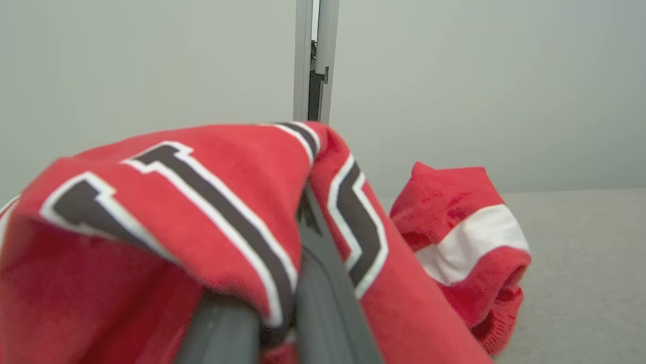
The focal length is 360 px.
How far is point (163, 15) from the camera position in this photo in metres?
0.58

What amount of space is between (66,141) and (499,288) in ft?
2.38

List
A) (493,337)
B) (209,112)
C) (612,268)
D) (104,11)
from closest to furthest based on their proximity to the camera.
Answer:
1. (493,337)
2. (612,268)
3. (104,11)
4. (209,112)

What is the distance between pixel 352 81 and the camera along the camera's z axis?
28.51 inches

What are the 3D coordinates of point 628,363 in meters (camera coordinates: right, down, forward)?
(0.237, 0.141, 0.298)

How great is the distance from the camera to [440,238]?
0.29 metres

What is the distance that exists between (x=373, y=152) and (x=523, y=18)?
0.40 metres

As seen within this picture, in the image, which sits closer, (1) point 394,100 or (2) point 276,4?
(2) point 276,4

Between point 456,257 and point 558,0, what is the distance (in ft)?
2.40

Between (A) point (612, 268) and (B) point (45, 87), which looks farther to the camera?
(B) point (45, 87)

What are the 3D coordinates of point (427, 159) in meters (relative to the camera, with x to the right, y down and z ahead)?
(0.238, -0.053, 0.855)

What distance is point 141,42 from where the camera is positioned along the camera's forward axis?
0.59 m

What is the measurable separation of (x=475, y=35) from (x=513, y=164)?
35.1 cm

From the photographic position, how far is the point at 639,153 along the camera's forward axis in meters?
1.02

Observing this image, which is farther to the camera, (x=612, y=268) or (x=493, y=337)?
(x=612, y=268)

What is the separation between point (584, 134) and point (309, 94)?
0.70 m

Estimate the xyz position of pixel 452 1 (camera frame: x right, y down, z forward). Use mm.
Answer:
(249, -346, 694)

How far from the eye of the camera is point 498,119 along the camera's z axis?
2.790 feet

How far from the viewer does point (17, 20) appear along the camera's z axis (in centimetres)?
51.7

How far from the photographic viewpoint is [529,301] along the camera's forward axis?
35.4 cm

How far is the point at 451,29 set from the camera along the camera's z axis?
72.1 centimetres

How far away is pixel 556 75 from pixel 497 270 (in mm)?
763

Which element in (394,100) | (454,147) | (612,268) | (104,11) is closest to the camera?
(612,268)
